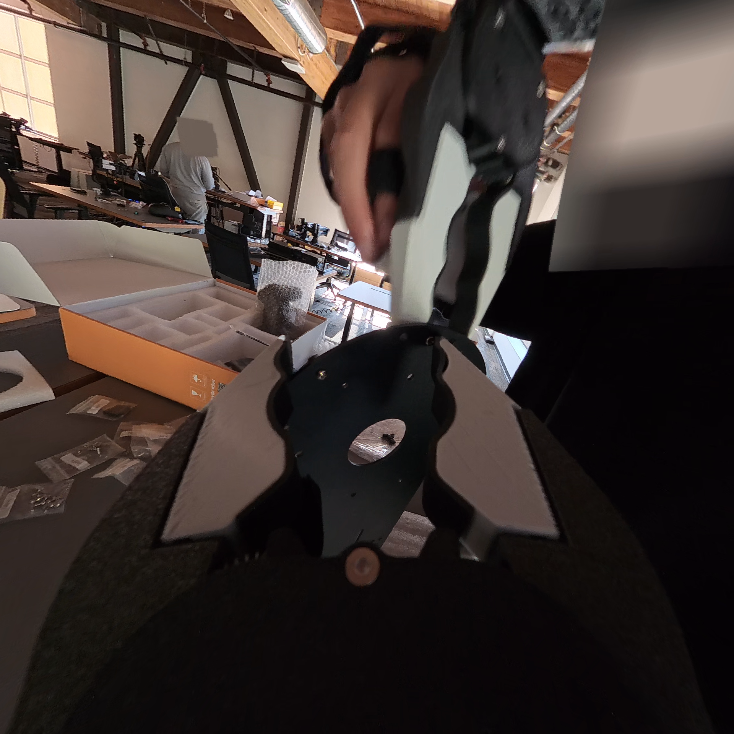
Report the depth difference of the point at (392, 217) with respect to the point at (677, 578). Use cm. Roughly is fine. About -3 cm.
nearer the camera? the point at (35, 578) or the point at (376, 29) The point at (376, 29).
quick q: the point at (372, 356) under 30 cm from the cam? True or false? True.
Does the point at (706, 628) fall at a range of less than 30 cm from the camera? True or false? True.
